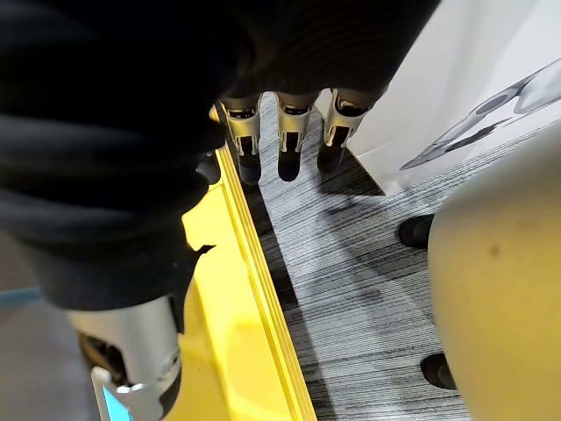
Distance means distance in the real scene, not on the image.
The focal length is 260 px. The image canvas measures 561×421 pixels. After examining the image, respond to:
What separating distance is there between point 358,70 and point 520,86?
257 millimetres

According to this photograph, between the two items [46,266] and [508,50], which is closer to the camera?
[46,266]

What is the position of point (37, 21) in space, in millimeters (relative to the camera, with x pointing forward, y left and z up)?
(32, 30, 26)

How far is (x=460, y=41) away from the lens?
13.9 centimetres

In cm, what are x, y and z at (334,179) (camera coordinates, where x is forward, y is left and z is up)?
(58.7, -13.9, 9.5)

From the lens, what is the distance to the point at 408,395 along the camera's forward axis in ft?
1.702

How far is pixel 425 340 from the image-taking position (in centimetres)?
50.7

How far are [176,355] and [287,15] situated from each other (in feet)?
0.295

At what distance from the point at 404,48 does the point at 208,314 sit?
512 mm

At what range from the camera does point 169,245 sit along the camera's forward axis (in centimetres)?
6.1

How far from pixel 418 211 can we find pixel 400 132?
32.6 cm

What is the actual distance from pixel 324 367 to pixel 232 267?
34.1cm

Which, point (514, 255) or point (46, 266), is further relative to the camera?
point (514, 255)

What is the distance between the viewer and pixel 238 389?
46.5cm

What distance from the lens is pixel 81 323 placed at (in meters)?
0.062

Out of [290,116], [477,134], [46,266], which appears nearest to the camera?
[46,266]

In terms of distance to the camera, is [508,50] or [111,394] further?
[508,50]

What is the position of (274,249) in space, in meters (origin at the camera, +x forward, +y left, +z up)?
(0.662, -0.006, -0.070)

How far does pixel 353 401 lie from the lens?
22.31 inches

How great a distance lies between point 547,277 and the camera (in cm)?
10.9

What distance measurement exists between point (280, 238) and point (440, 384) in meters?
0.425

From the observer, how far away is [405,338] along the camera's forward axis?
0.522 meters

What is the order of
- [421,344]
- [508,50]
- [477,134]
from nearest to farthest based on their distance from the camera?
[508,50], [477,134], [421,344]
